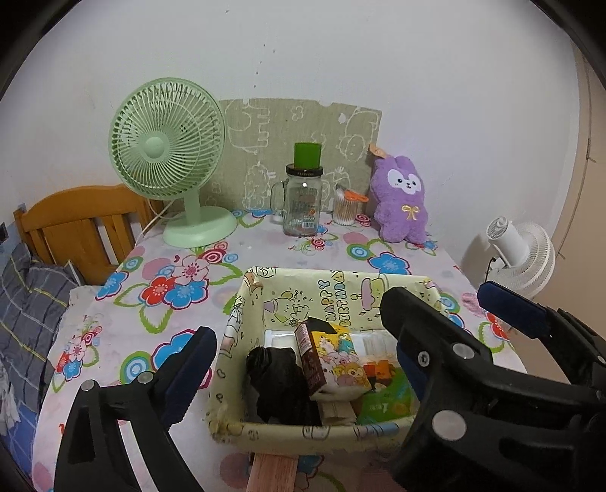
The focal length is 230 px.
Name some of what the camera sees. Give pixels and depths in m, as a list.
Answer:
- box [321, 435]: 0.103 m
- table [125, 322]: 0.255 m
- snack pack [333, 367]: 0.167 m
- black cloth [276, 379]: 0.154 m

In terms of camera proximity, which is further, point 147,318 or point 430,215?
point 430,215

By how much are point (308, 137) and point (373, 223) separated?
262mm

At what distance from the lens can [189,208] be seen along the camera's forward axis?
0.435 m

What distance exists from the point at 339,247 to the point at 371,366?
0.287 metres

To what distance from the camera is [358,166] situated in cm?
53.4

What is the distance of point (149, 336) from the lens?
0.247 meters

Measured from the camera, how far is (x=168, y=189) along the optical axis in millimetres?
325

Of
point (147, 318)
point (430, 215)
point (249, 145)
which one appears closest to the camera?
point (147, 318)

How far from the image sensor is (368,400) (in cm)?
17.2

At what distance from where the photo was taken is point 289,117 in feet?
1.491

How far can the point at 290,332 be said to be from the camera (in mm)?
261

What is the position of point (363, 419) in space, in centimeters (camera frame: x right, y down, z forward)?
(4.8, 13.1, 16.0)

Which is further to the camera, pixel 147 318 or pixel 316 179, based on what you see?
pixel 316 179

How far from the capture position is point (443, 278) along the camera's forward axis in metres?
0.394

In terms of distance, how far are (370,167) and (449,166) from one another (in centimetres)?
25.0

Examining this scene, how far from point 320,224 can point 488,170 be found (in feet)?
1.936

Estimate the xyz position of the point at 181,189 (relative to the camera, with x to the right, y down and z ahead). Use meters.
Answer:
(-0.210, -0.127, 0.340)
